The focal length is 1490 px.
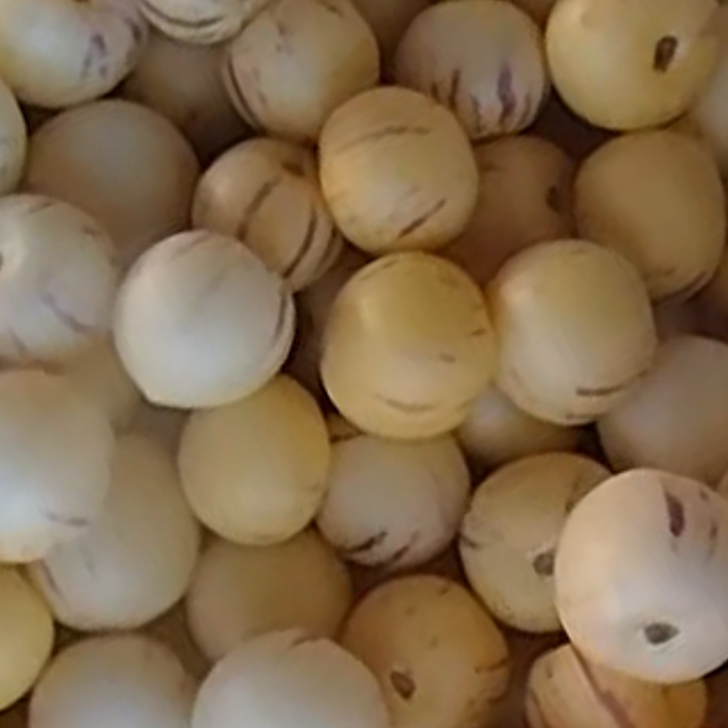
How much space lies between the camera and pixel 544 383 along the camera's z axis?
451 mm

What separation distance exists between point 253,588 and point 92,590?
0.05m

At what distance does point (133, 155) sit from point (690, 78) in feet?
0.60

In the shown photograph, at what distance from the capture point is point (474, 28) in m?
0.48

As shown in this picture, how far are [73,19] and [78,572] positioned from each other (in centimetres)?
17.1

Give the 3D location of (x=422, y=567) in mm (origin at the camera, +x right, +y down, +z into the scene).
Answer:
(19, 66, 489)

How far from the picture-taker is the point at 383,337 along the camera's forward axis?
1.460 ft

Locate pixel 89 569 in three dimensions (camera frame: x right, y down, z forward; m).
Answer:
(-0.085, 0.063, 0.465)

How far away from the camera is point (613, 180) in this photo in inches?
19.21

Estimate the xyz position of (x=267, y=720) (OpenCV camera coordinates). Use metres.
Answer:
(-0.028, 0.101, 0.432)

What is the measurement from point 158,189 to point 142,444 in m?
0.08

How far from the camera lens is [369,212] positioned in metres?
0.45

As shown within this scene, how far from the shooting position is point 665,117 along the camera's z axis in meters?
0.48

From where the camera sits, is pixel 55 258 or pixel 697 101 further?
pixel 697 101

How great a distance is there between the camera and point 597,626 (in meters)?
0.41

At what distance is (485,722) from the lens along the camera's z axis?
472 millimetres

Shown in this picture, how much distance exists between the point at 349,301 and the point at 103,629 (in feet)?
0.43

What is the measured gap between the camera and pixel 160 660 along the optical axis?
1.548 ft

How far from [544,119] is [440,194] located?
0.07 meters
